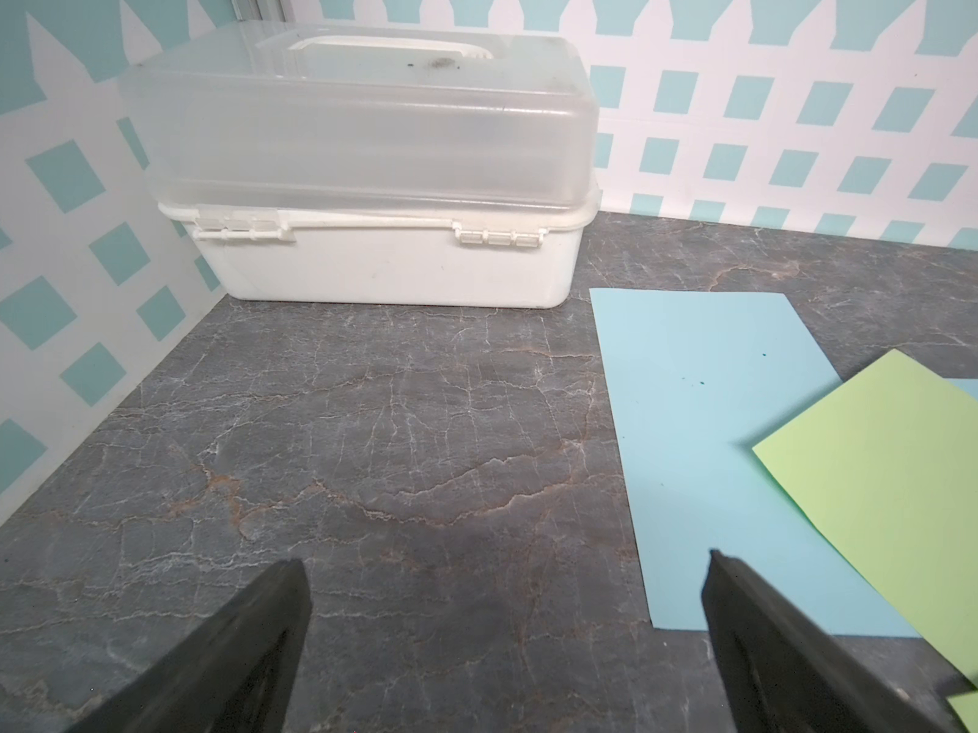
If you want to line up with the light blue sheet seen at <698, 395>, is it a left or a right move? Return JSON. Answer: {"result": "right"}
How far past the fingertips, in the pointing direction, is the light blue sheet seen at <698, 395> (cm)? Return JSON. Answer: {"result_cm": 14.5}
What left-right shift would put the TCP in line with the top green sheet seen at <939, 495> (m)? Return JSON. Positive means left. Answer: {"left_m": -0.217}
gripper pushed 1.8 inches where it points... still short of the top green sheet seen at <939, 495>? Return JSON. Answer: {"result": true}
